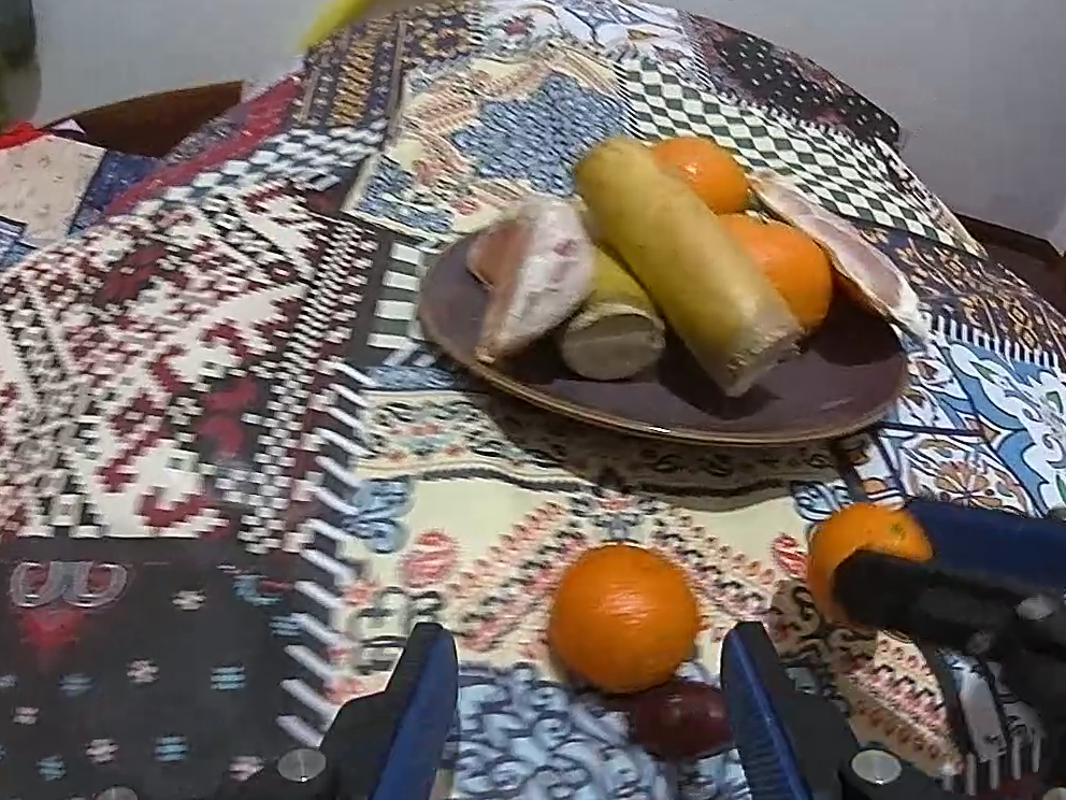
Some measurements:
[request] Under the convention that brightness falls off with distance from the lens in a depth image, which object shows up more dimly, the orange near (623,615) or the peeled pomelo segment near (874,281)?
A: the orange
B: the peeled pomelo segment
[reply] B: the peeled pomelo segment
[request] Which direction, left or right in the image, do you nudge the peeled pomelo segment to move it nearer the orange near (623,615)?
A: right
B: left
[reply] B: left
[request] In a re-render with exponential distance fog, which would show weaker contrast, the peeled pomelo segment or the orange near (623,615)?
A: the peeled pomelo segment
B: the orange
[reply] A: the peeled pomelo segment
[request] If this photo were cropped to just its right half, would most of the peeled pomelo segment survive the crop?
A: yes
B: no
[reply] A: yes
